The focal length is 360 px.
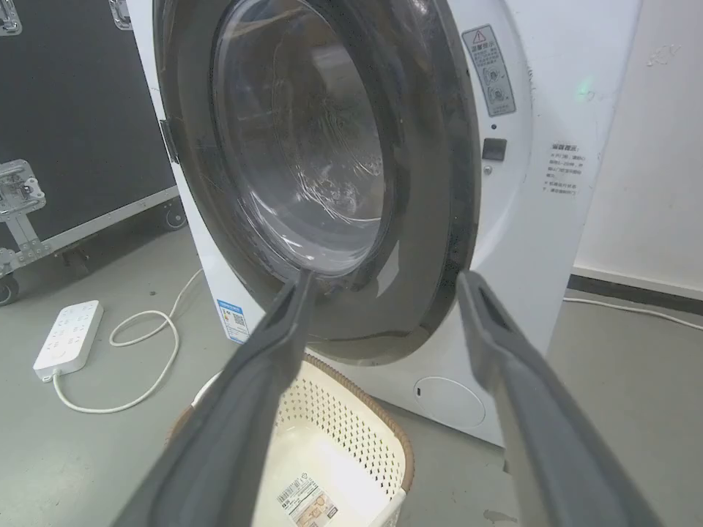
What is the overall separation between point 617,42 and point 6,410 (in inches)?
43.98

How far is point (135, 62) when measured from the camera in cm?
108.6

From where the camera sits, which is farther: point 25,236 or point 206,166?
point 25,236

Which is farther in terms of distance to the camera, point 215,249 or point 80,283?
point 80,283

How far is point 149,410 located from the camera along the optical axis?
70.4cm

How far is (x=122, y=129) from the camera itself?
3.638 feet

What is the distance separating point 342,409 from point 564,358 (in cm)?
48.8

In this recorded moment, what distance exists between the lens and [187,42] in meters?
0.441

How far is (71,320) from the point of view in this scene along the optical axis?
0.922 m

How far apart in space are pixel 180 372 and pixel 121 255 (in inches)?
27.80

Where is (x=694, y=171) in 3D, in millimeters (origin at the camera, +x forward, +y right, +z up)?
(654, 693, 186)

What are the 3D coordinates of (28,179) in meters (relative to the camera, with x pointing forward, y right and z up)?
(0.929, -0.821, 0.213)

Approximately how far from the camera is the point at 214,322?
0.912 metres

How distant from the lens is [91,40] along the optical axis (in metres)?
0.978

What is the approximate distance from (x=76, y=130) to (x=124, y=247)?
0.448 m

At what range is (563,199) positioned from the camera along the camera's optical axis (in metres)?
0.328

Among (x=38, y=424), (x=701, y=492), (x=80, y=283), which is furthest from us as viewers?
(x=80, y=283)
